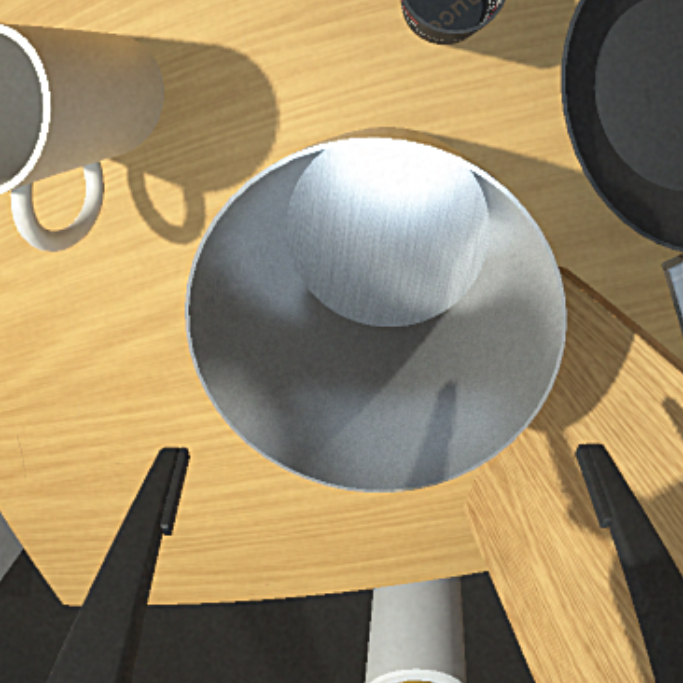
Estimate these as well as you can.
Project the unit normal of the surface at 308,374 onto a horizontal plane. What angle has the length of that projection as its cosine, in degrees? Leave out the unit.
2

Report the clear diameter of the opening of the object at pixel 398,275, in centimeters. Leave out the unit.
11.7

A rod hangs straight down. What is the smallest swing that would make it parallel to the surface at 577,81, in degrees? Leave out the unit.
40

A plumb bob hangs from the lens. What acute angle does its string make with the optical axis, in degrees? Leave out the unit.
25

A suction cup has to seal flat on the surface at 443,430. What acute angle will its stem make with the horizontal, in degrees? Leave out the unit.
1

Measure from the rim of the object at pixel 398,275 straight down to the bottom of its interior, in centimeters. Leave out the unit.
13.6

